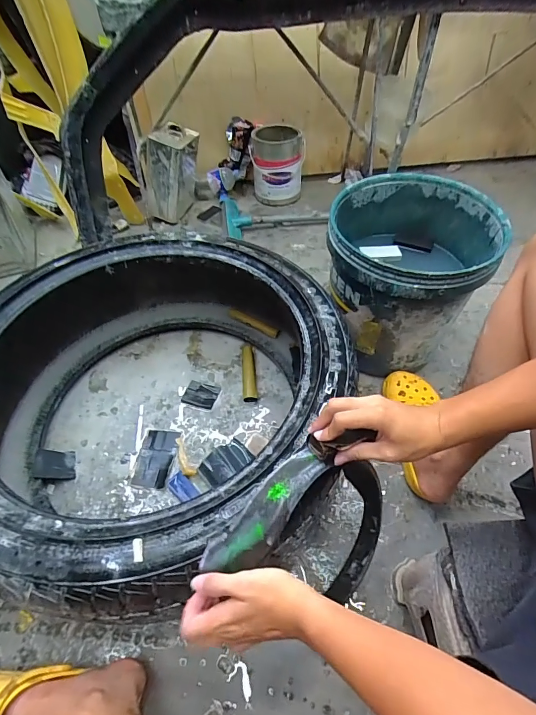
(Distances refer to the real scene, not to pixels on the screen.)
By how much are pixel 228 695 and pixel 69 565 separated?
31.3cm

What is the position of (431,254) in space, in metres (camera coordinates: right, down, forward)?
(0.350, -0.220, 0.800)

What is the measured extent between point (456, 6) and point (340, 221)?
0.60 meters

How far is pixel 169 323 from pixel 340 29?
88.9 centimetres

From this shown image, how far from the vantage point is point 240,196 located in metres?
1.38

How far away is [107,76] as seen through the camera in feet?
2.84

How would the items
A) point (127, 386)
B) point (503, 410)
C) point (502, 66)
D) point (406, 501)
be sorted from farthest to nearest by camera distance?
point (502, 66) → point (127, 386) → point (406, 501) → point (503, 410)

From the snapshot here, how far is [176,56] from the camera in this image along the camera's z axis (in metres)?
1.05

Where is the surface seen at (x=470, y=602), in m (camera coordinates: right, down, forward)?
(0.220, 0.265, 0.403)

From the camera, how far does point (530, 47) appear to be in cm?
105.3

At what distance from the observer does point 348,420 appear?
387 mm

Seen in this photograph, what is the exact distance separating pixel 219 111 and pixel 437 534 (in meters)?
1.35

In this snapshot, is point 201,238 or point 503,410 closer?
point 503,410

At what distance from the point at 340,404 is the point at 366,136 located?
1117mm

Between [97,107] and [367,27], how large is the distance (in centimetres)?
75.8

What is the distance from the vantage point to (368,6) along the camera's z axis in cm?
83.0

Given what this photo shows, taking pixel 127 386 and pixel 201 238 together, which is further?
pixel 127 386

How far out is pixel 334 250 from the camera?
2.164 ft

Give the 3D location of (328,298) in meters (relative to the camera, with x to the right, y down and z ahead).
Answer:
(0.107, -0.105, 0.659)

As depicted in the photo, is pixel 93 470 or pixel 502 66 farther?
pixel 502 66

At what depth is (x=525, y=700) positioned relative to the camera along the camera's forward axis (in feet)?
0.77

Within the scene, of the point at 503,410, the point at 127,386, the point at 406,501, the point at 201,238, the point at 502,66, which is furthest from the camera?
the point at 502,66

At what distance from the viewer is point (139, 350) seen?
907 mm
